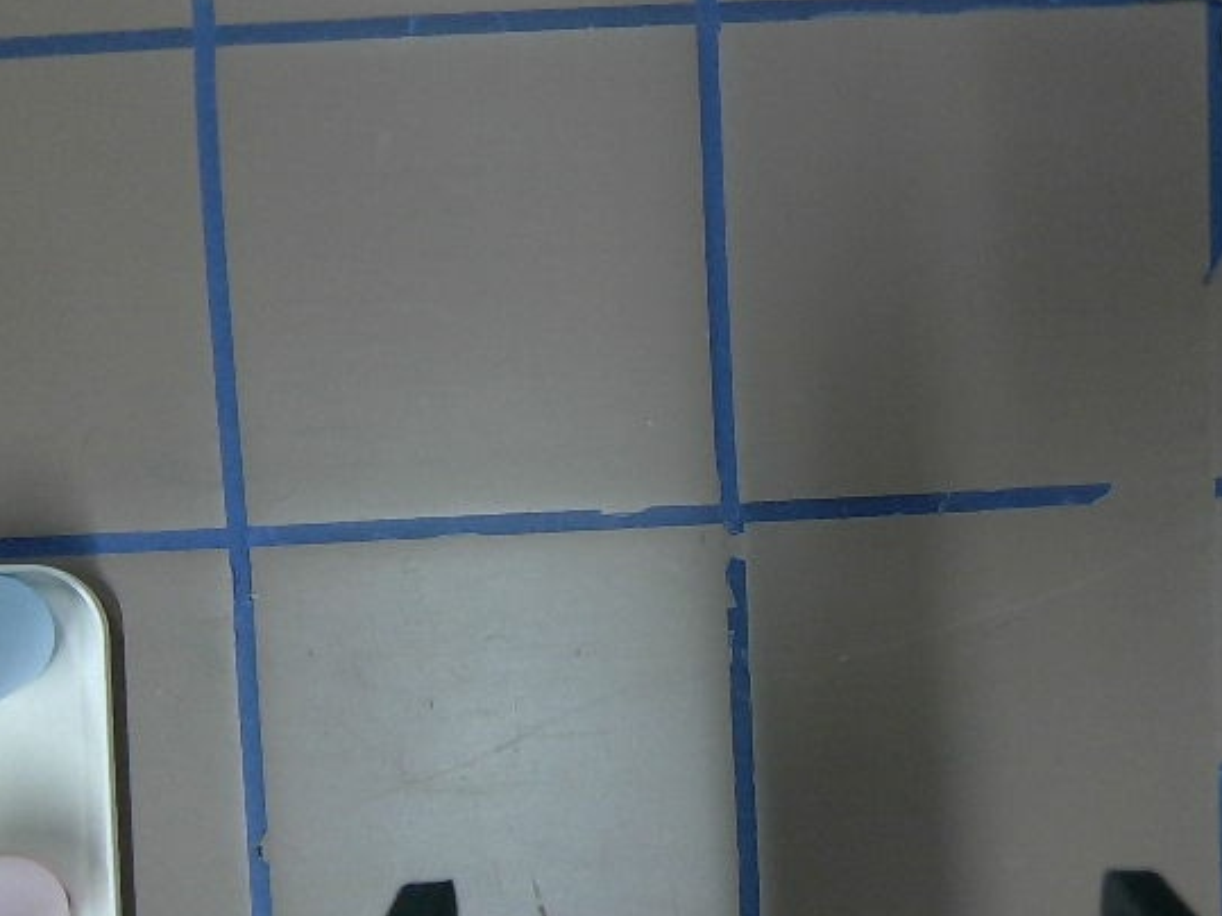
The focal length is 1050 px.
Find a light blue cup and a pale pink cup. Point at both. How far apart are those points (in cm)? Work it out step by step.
Light blue cup: pixel (10, 631), depth: about 46.8 cm
Pale pink cup: pixel (14, 901), depth: about 47.6 cm
Offset across the image: about 12.4 cm
Depth offset = 47.6 - 46.8 = 0.8 cm
Distance = sqrt(offset across the image^2 + depth offset^2) = sqrt(12.4^2 + 0.8^2) = 12.4 cm
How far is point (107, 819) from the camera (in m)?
0.51
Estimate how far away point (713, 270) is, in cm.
50.8
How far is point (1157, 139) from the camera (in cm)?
50.8
